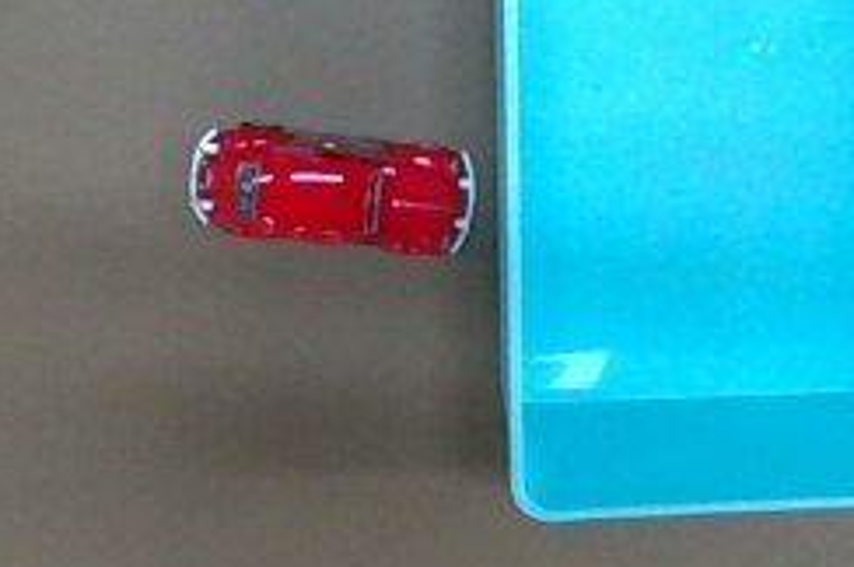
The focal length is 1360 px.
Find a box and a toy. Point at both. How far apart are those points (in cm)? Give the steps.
Box: at (845, 491), depth: about 49.8 cm
Toy: at (330, 190), depth: about 53.1 cm
Gap across the image: about 22.0 cm
Depth gap = 53.1 - 49.8 = 3.3 cm
Distance = sqrt(gap across the image^2 + depth gap^2) = sqrt(22.0^2 + 3.3^2) = 22.2 cm
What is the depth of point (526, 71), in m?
0.570
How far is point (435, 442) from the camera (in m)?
0.589
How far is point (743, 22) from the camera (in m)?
0.565
